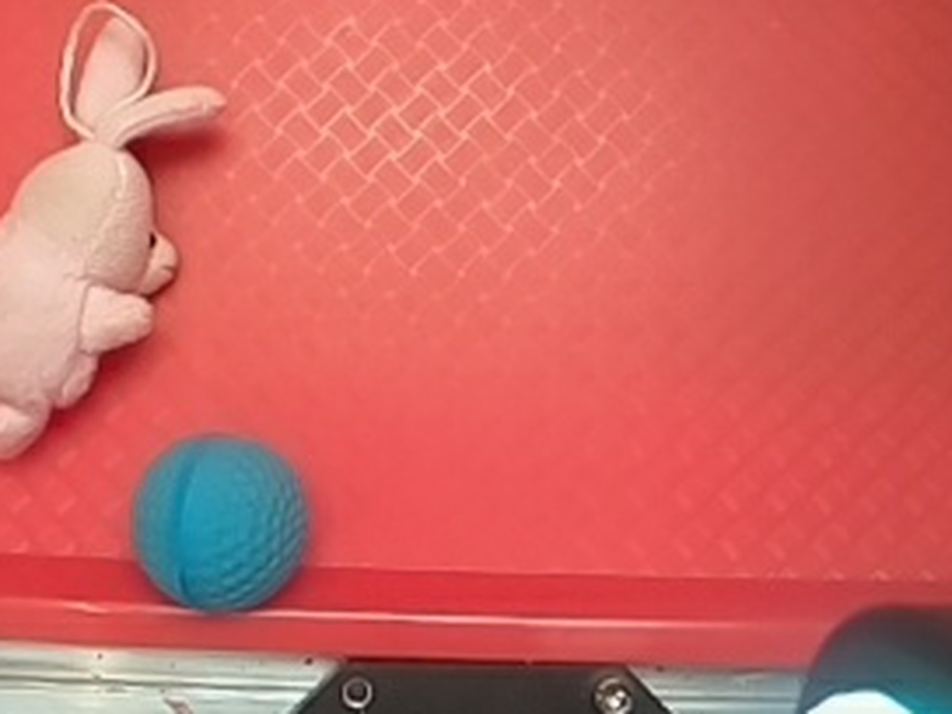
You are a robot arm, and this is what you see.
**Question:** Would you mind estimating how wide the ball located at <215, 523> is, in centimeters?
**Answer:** 4.2cm

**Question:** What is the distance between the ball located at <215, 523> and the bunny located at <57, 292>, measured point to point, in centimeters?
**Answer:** 6.8cm

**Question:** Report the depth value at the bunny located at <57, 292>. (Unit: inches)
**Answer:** 11.1in

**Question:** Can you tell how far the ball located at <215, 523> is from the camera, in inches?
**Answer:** 10.8in

